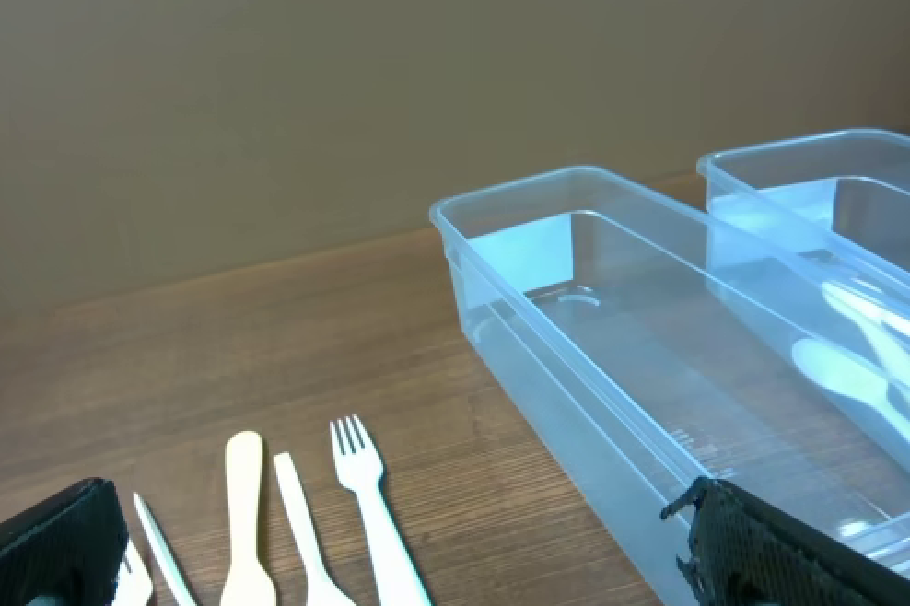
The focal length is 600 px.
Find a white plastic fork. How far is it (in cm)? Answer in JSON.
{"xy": [358, 457], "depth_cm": 35.5}
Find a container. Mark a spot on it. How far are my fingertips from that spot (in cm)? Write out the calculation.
Where the fingertips would meet: at (403, 508), depth ≈ 9.5 cm
Container: at (649, 319), depth ≈ 42.2 cm
Forward = object depth - fingertip depth = 42.2 - 9.5 = 32.7 cm
Right of the fingertips ≈ 17.0 cm
Down from the fingertips ≈ -1.7 cm
Distance = sqrt(forward^2 + right^2 + down^2) = sqrt(32.7^2 + 17.0^2 + (-1.7)^2) = 36.9 cm
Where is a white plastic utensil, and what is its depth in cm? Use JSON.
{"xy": [328, 597], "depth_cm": 27.8}
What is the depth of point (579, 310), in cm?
45.4
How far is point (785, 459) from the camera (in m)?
0.30
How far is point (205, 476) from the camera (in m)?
0.36
